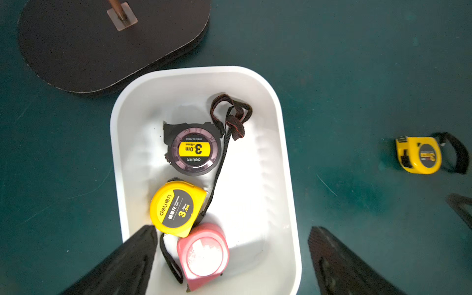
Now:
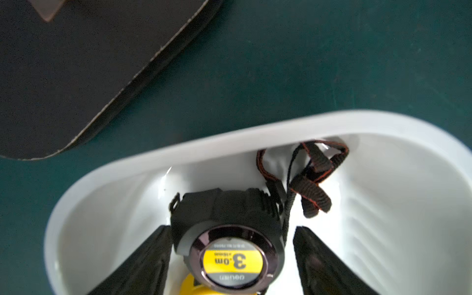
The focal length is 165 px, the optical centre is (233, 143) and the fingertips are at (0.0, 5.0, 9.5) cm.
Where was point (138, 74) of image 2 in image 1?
[158, 59]
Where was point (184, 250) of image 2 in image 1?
[169, 143]
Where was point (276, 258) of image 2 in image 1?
[217, 145]
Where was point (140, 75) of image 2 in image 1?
[158, 60]
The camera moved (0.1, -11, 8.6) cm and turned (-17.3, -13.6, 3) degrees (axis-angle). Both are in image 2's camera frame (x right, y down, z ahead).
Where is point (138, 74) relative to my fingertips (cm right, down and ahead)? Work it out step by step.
In image 1: (158, 59)
Lens distortion: small, but non-square pixels can throw off triangulation
Depth ≈ 8.7 cm
Right of the camera ≈ -5.0 cm
Down from the camera ≈ -3.4 cm
Offset = (right, down, depth) - fingertips = (-5.0, -3.4, 8.7) - (0.0, 5.0, 9.5) = (-5.0, -8.4, -0.8) cm
Would closing now pinch that exact spot? no
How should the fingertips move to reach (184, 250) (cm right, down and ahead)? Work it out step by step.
In image 1: (169, 143)
Lens distortion: small
Corrected for the turn = (169, 143) rotated by (17.3, 13.6, -3) degrees = (208, 95)
Shift in y = 95 - 250 = -155 px
Pixels from centre = 95 - 143 = -48 px
Depth = (focal length · move down - pixels from centre · move ahead) / shift = (165 · (-11) - (-48) · 8.6) / (-155) = (-1815 - (-412.8)) / (-155) = -1402.2 / (-155) = 9.0 cm
Right of the camera ≈ -2.7 cm
Down from the camera ≈ 5.4 cm
Offset = (right, down, depth) - fingertips = (-2.7, 5.4, 9.0) - (0.0, 5.0, 9.5) = (-2.7, 0.4, -0.5) cm
Would closing now pinch that exact spot? maybe
